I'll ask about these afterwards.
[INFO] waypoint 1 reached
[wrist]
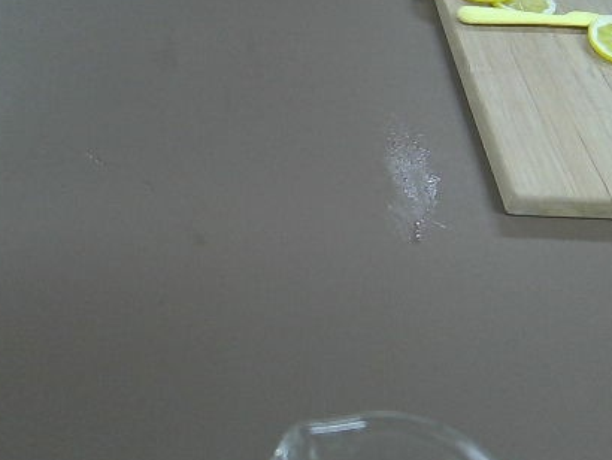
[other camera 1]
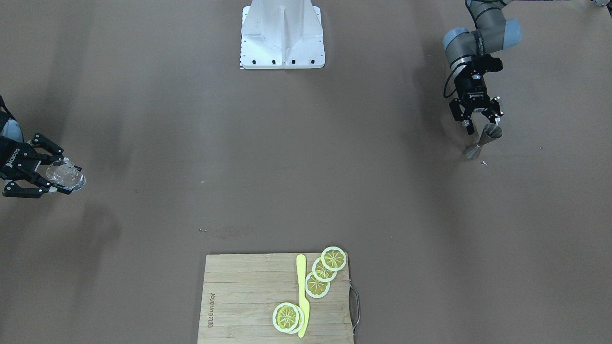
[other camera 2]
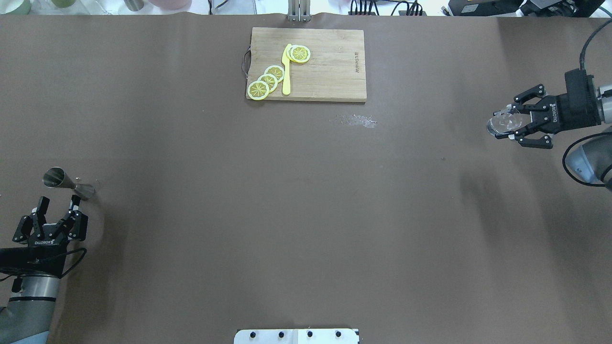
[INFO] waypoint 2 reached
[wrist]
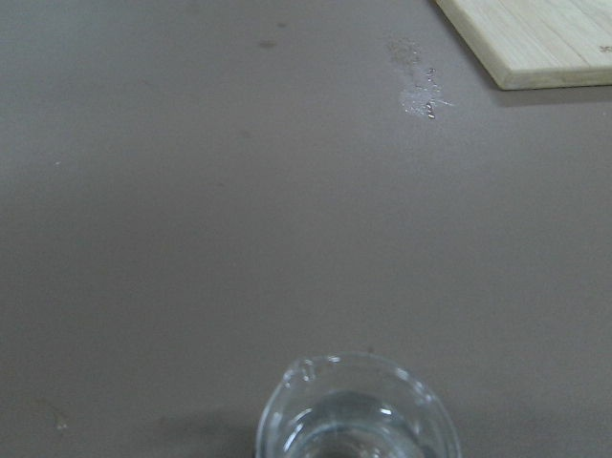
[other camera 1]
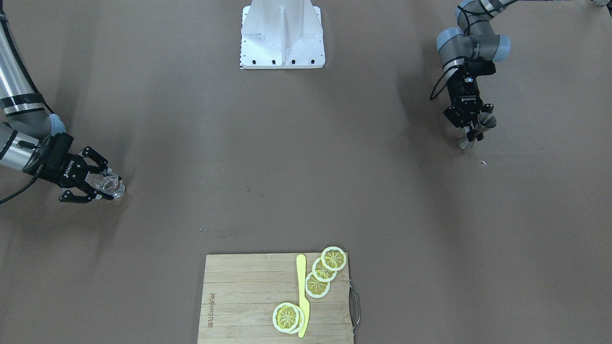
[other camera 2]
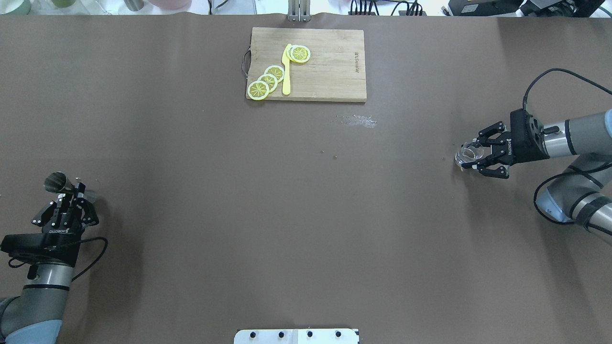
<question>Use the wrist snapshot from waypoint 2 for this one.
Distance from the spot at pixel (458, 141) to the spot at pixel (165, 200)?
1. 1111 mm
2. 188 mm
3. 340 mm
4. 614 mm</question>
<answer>2. 188 mm</answer>
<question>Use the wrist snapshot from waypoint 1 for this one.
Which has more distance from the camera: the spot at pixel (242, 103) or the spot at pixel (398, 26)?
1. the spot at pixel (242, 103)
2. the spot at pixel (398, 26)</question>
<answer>2. the spot at pixel (398, 26)</answer>
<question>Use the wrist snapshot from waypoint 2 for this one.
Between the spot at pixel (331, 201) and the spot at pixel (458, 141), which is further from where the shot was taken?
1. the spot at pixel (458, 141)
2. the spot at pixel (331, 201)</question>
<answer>1. the spot at pixel (458, 141)</answer>
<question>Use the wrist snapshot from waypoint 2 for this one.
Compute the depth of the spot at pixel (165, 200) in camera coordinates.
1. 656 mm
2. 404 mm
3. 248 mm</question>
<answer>3. 248 mm</answer>
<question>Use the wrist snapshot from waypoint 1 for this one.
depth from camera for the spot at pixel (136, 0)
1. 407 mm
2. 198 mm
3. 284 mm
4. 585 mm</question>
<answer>4. 585 mm</answer>
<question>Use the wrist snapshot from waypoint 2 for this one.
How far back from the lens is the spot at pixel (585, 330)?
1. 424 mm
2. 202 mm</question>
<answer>2. 202 mm</answer>
